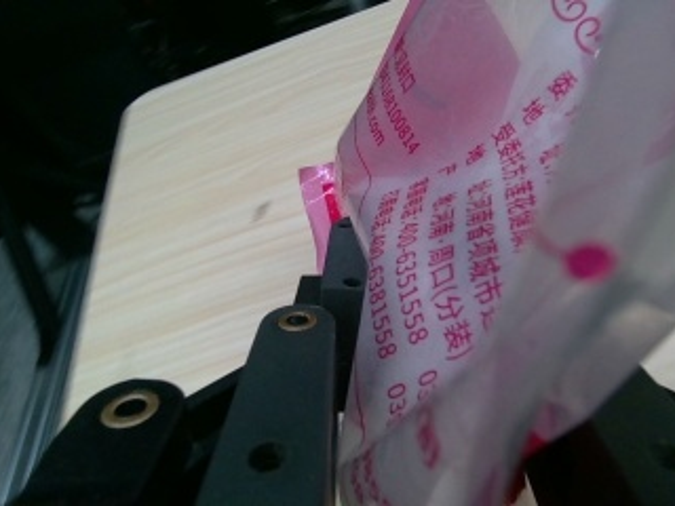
**Depth ordering question: the spot at 412,473 in front of the spot at 98,346 relative to the camera?**
Yep.

**how much behind the spot at 287,220 is the spot at 13,171
Use a full sentence.**
The distance from the camera to the spot at 13,171 exceeds that to the spot at 287,220 by 902 mm.

**Estimate how far from the lens the spot at 264,300 is. Use a full sentence.**
The distance from the camera to the spot at 264,300 is 235 mm.

**How far does the camera sit from the spot at 203,273? Use a full sentence.**
The distance from the camera to the spot at 203,273 is 260 mm.

**Depth to the spot at 72,64, please. Use a full sentence.**
Seen from the camera, the spot at 72,64 lies at a depth of 1177 mm.

**If you stretched a string from the spot at 287,220 straight to the spot at 13,171, how long would it be? Use a full sentence.**
The direct distance between the spot at 287,220 and the spot at 13,171 works out to 1187 mm.

